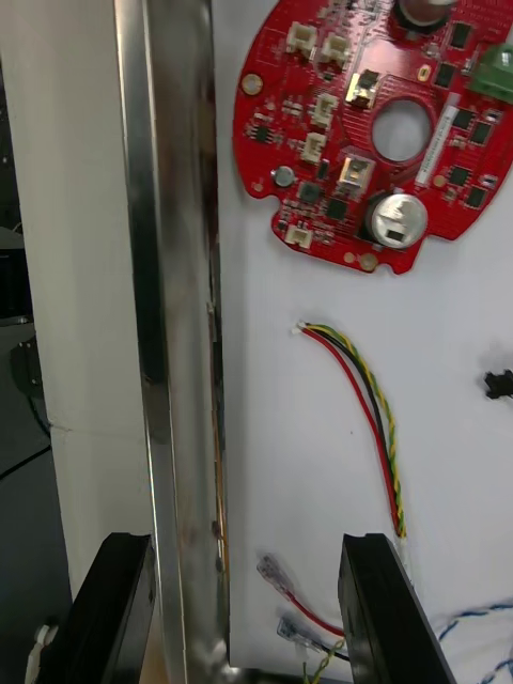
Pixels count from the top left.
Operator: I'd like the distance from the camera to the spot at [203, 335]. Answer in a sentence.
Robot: Looking through the camera, the spot at [203, 335] is about 16.0 cm away.
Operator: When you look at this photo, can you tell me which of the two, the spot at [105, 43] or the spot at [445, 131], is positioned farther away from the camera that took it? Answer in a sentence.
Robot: Of the spot at [105, 43] and the spot at [445, 131], the camera is farther from the spot at [105, 43].
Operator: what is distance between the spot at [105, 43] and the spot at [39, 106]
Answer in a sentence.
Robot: The Euclidean distance from the spot at [105, 43] to the spot at [39, 106] measures 3.7 cm.
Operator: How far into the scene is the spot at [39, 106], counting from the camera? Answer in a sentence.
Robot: The distance from the camera to the spot at [39, 106] is 16.6 cm.
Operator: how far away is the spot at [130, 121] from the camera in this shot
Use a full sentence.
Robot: The distance between the camera and the spot at [130, 121] comes out to 12.8 cm.
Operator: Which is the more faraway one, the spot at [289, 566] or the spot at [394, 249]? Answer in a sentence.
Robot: Of the pair the spot at [289, 566] and the spot at [394, 249], the one farther out is the spot at [289, 566].
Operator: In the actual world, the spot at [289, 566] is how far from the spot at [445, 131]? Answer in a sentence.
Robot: Measured in 3D, the distance from the spot at [289, 566] to the spot at [445, 131] is 18.7 cm.
